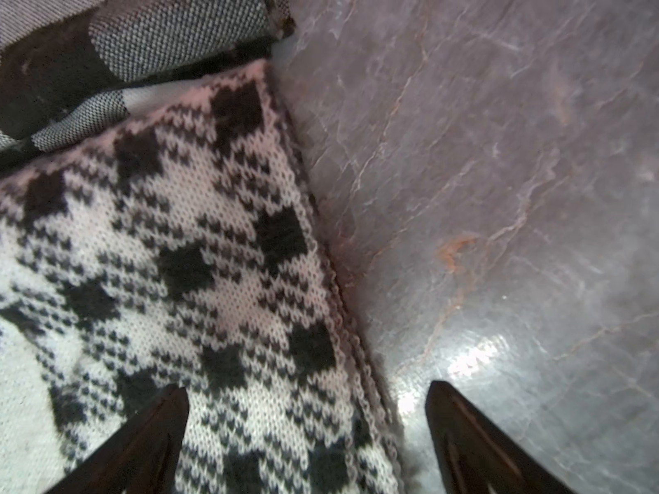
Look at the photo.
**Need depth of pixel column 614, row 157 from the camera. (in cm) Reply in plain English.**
Pixel column 614, row 157 sits 13.1cm from the camera.

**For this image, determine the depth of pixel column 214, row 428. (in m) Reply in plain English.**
Pixel column 214, row 428 has a depth from the camera of 0.139m.

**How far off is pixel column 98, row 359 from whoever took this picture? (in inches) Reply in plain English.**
The camera is separated from pixel column 98, row 359 by 4.9in.

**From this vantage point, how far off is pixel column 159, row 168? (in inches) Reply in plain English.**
The estimated depth of pixel column 159, row 168 from the camera is 4.4in.

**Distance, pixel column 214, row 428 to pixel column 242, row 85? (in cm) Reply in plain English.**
Pixel column 242, row 85 lies at a distance from pixel column 214, row 428 of about 15.6cm.

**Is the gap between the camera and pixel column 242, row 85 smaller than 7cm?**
No

